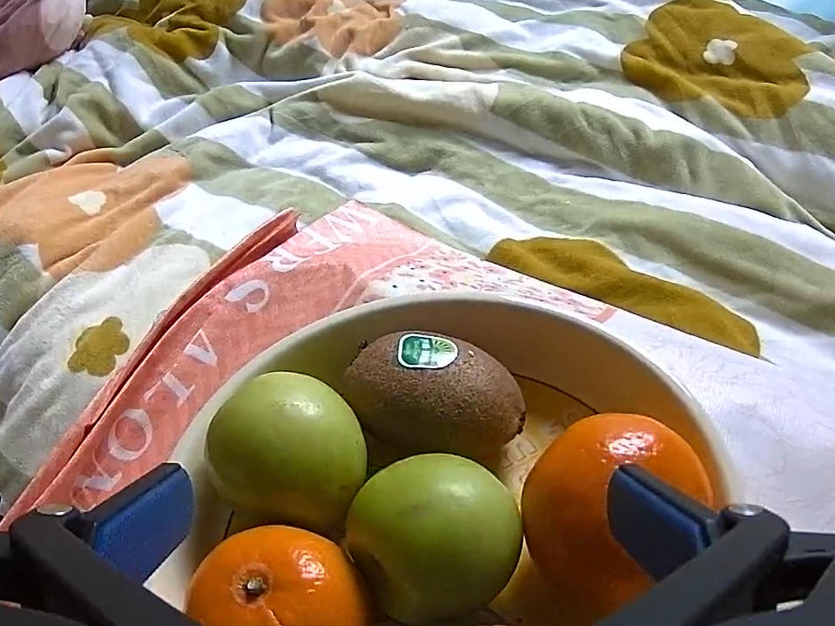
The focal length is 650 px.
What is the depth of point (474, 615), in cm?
18.0
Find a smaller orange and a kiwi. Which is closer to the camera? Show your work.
Smaller orange: pixel (276, 584), depth ≈ 17.0 cm
Kiwi: pixel (435, 395), depth ≈ 21.7 cm
Depths: 17.0 < 21.7
Closer: smaller orange
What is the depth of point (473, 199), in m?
0.661
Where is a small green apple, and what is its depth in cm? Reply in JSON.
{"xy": [430, 525], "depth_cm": 17.7}
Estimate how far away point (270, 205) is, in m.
0.707
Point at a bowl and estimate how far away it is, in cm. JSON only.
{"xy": [570, 367], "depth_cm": 24.6}
